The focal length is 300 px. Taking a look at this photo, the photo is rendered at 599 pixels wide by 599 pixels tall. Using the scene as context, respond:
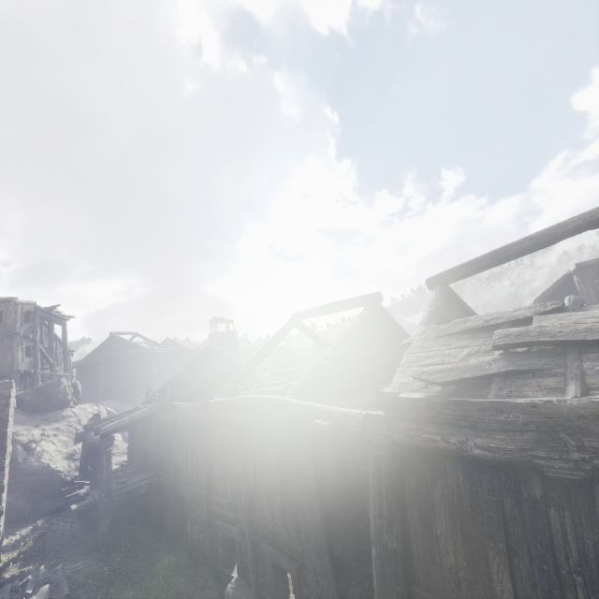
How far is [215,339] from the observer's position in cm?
4262

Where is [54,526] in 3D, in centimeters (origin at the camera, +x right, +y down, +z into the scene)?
(-1137, 1054, 1391)

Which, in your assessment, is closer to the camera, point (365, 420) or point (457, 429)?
point (457, 429)

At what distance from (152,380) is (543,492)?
4038cm

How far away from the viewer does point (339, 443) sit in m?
7.87

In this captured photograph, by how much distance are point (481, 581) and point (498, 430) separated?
81.2 inches

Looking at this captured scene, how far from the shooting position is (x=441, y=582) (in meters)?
4.43

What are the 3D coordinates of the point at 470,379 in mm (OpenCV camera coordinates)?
(2671, 1251, 4684)

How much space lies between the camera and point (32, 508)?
1527cm

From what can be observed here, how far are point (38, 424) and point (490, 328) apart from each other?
23.3 m

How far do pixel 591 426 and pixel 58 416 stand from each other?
25.0 meters

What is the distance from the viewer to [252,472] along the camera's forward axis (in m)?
8.07

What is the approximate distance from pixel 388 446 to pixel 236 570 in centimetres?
708

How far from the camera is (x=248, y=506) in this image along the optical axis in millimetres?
8070

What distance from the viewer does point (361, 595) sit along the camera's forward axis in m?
6.85

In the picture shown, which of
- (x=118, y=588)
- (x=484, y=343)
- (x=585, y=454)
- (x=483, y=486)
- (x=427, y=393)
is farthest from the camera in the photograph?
(x=118, y=588)

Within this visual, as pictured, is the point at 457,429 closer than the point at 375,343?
Yes

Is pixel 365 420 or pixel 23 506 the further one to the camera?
pixel 23 506

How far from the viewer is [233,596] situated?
7.64 meters

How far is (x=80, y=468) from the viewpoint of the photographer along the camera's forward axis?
16.7 m

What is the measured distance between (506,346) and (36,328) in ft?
106

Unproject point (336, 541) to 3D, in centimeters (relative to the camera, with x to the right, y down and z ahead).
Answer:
(85, 554, 686)

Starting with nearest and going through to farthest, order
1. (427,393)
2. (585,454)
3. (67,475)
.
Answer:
(585,454) < (427,393) < (67,475)
